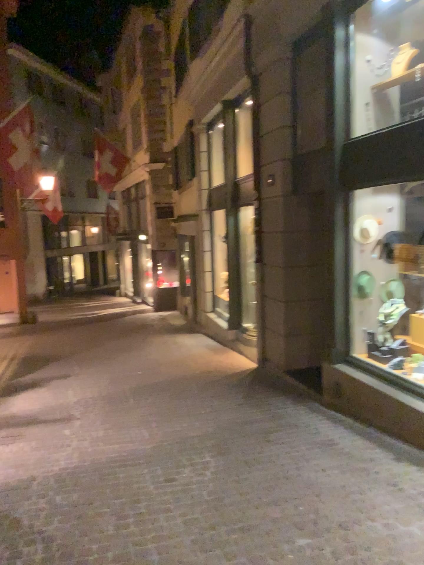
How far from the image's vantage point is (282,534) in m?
2.79

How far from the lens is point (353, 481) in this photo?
3.36m

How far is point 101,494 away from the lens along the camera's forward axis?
11.1 feet

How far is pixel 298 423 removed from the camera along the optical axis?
4.60 metres

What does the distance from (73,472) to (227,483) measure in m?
1.26

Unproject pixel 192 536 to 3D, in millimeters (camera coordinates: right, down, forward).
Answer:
(-114, 1567, 2840)

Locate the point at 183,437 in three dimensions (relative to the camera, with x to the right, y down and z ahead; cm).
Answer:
(-26, 151, 441)

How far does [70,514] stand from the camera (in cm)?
312

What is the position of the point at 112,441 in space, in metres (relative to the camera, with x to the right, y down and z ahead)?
(-0.91, 1.53, 4.37)

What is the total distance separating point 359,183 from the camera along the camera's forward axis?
4.68m

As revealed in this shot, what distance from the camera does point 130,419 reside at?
4930 millimetres

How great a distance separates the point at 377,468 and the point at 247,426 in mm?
1390

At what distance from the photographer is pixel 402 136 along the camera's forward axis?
4.16 m

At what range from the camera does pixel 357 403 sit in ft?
15.4
